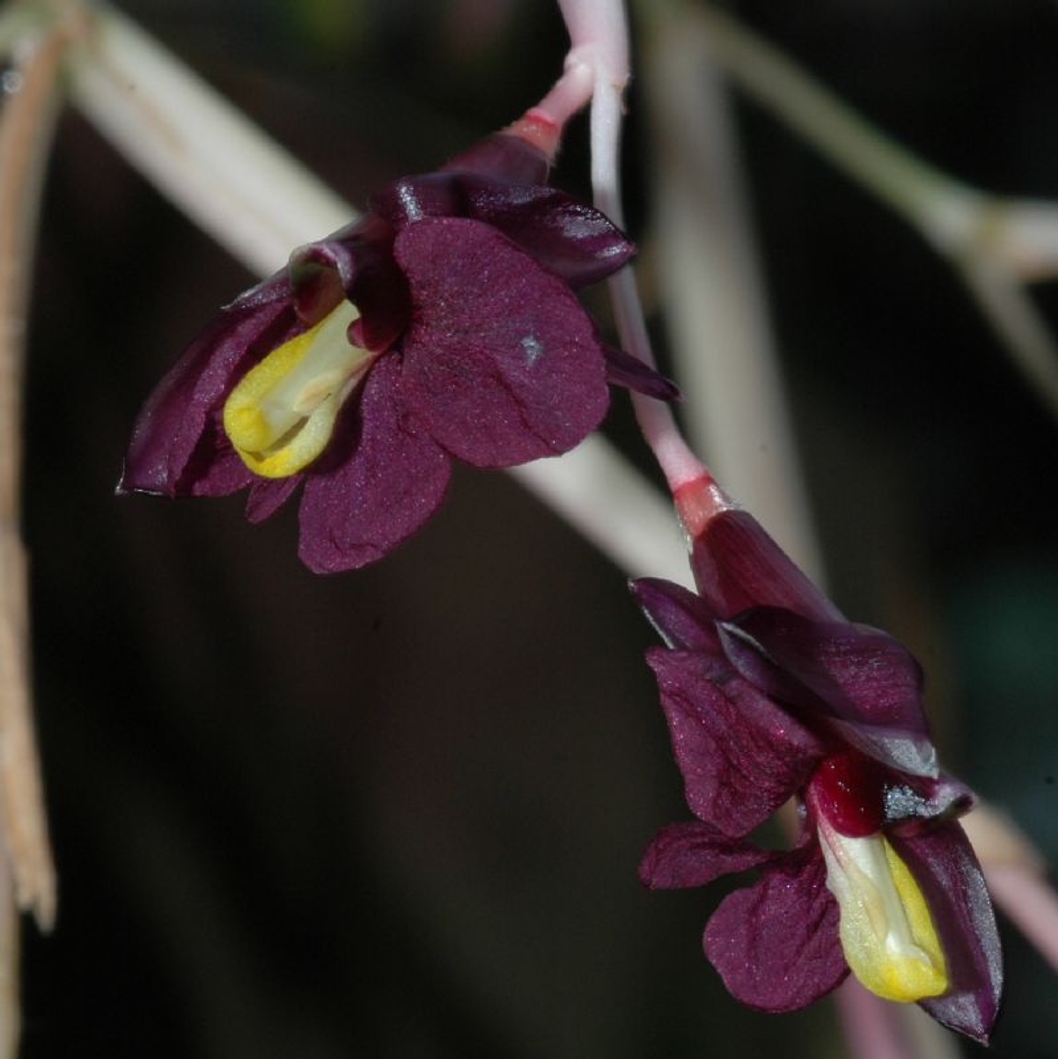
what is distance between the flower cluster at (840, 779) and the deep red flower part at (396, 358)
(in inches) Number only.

0.9

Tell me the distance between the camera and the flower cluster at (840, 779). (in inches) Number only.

3.1

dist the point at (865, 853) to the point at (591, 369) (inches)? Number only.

0.8

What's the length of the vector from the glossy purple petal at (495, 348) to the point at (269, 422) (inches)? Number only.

0.3

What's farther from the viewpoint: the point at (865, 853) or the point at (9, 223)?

point at (9, 223)

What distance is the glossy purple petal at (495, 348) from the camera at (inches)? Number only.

3.1

